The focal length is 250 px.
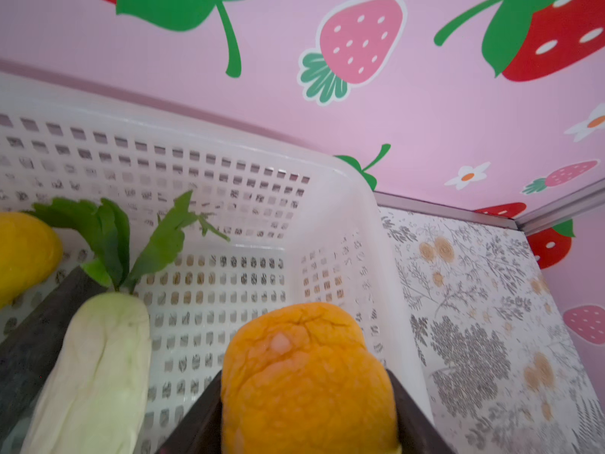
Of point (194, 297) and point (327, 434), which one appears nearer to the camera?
point (327, 434)

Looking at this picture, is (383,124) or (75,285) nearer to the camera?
(75,285)

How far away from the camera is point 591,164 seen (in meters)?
0.404

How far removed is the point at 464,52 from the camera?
23.8cm

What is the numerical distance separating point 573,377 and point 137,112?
0.647m

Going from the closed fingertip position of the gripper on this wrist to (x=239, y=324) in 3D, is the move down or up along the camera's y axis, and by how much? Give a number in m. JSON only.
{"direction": "down", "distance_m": 0.026}

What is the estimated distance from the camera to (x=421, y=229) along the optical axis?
0.385 m

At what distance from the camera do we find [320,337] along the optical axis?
0.259 feet

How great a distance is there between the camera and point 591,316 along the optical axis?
0.453 meters

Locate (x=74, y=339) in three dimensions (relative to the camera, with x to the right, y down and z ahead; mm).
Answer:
(-134, 62, 149)

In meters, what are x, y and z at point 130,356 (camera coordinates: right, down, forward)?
(-0.108, 0.076, 0.157)

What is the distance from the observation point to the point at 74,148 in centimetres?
15.6

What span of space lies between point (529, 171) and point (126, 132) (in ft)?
1.757

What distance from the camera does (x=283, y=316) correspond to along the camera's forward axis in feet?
0.280

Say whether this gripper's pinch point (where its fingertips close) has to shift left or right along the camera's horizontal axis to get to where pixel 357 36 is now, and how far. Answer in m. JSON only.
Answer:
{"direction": "right", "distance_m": 0.045}

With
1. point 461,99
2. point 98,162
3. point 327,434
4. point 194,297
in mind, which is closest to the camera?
point 327,434

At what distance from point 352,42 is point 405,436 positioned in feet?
0.832

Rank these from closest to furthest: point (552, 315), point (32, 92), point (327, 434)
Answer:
point (327, 434), point (32, 92), point (552, 315)

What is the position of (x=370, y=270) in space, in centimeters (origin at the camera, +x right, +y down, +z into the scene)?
(5.0, 3.0, 18.4)

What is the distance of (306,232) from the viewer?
0.807ft

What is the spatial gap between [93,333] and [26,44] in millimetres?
211

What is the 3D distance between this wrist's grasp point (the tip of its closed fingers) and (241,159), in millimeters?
142

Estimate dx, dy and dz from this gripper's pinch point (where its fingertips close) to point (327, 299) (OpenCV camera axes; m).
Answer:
(0.020, 0.004, 0.123)

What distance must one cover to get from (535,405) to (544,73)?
38.7 centimetres

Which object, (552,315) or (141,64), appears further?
(552,315)

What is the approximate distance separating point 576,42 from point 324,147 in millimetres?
248

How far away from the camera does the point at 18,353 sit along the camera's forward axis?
145mm
